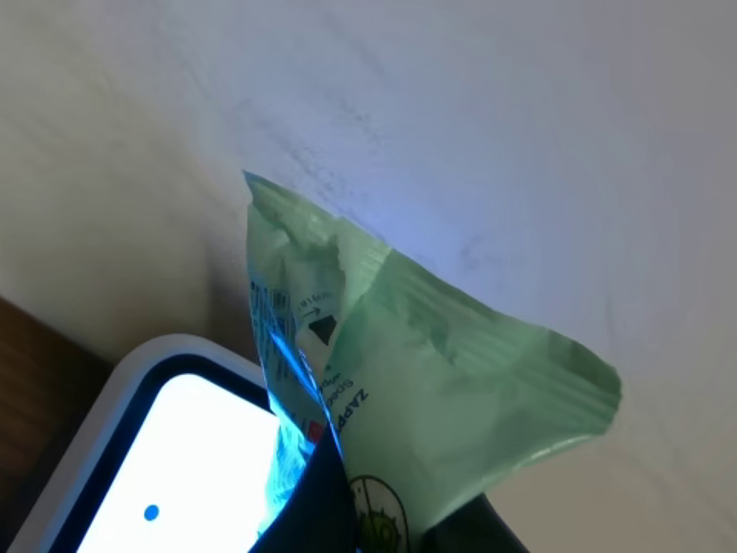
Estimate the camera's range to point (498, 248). 7.3 in
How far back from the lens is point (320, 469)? 2.8 in
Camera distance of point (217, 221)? 7.4 in
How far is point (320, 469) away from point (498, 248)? 5.3 in
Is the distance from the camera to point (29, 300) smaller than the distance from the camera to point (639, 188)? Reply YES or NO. NO
